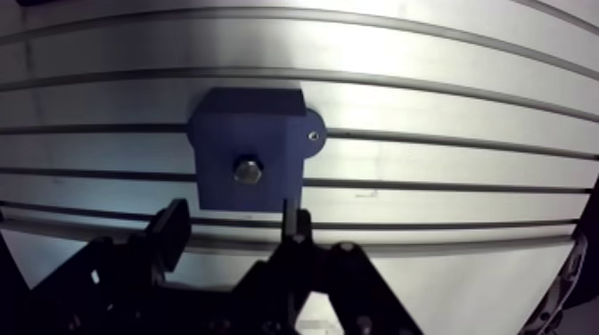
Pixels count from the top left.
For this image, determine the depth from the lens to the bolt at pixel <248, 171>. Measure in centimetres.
Approximately 22.1cm
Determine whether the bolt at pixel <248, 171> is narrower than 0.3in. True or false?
False
